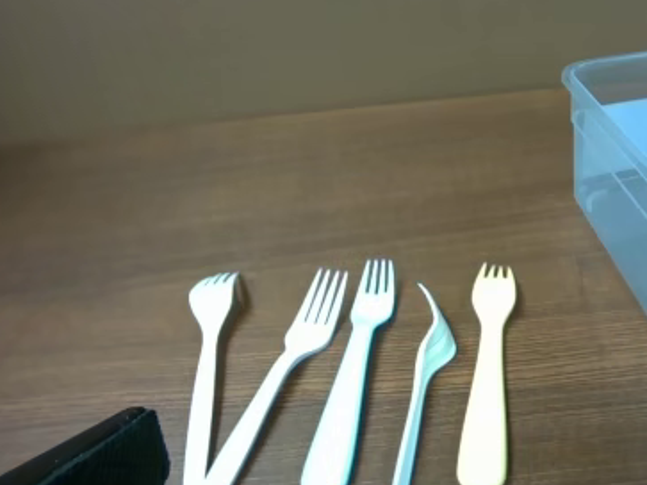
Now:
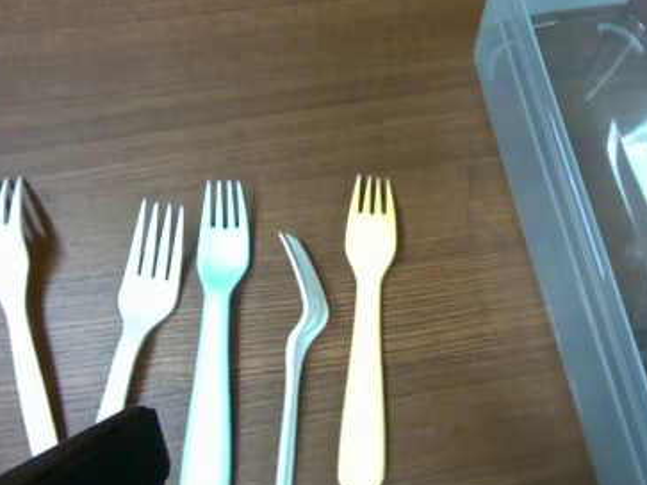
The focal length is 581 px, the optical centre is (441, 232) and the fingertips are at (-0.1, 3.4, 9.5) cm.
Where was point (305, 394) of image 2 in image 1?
[430, 409]
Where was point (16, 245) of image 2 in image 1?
[226, 295]
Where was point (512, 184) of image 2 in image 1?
[617, 262]
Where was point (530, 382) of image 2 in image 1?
out of view
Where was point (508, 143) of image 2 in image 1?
[607, 226]
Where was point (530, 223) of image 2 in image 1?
[638, 279]
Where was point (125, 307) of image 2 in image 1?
[288, 342]
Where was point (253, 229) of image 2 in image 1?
[398, 297]
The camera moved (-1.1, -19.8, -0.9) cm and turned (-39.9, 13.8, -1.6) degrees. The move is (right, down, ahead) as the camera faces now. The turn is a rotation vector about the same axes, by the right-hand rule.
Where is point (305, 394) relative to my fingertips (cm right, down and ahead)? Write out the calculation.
Same point in image 1: (430, 409)
Lens distortion: small
Without the rotation = (430, 409) rotated by (39.9, -13.8, 1.6) degrees = (278, -20)
Disparity in y = -20 - 394 = -414 px
Pixels from centre = -20 - 232 = -252 px
Depth = (focal length * move down - pixels from centre * move ahead) / disparity = (581 * (-19.8) - (-252) * (-0.9)) / (-414) = (-11503.8 - 226.8) / (-414) = -11730.6 / (-414) = 28.3 cm
Right of the camera = (x - centre x) * depth / focal length = (305 - 441) * 28.3 / 581 = -6.6 cm
Down from the camera = (y - centre y) * depth / focal length = (394 - 232) * 28.3 / 581 = 7.9 cm
From the fingertips = (right, down, depth) - fingertips = (-6.6, 7.9, 28.3) - (-0.1, 3.4, 9.5) = (-6.5, 4.5, 18.8) cm
Would closing now pinch that exact spot? no
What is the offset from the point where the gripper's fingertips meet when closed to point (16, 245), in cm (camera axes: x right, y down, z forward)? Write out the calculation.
Same point in image 1: (226, 295)
Lens distortion: small
Without the rotation = (226, 295) rotated by (39.9, -13.8, 1.6) degrees = (-25, -197)
Disparity in y = -197 - 245 = -442 px
Pixels from centre = -197 - 232 = -429 px
Depth = (focal length * move down - pixels from centre * move ahead) / disparity = (581 * (-19.8) - (-429) * (-0.9)) / (-442) = (-11503.8 - 386.1) / (-442) = -11889.9 / (-442) = 26.9 cm
Right of the camera: about -19.9 cm
Down from the camera: about 0.6 cm
From the fingertips = (right, down, depth) - fingertips = (-19.9, 0.6, 26.9) - (-0.1, 3.4, 9.5) = (-19.8, -2.8, 17.4) cm
Would closing now pinch that exact spot? no
